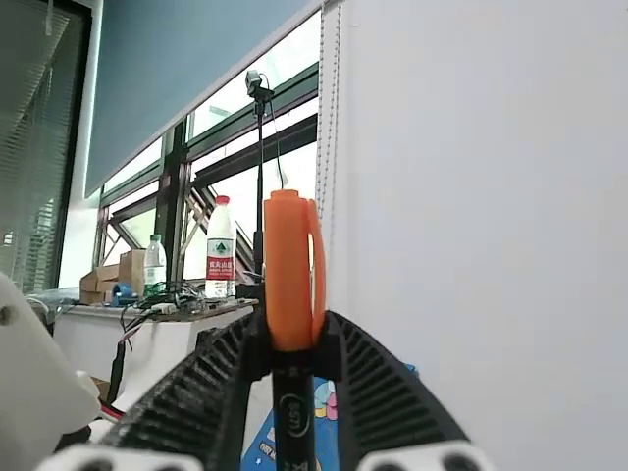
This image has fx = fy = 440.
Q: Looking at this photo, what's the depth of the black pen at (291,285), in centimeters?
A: About 11.9 centimeters.
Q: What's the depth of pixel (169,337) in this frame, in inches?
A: About 6.9 inches.
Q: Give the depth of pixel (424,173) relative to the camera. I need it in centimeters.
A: About 56.4 centimeters.
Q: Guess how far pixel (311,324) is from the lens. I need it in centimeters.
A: About 12.2 centimeters.
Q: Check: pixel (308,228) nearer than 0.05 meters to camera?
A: No.
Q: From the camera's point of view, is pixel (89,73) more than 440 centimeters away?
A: No.
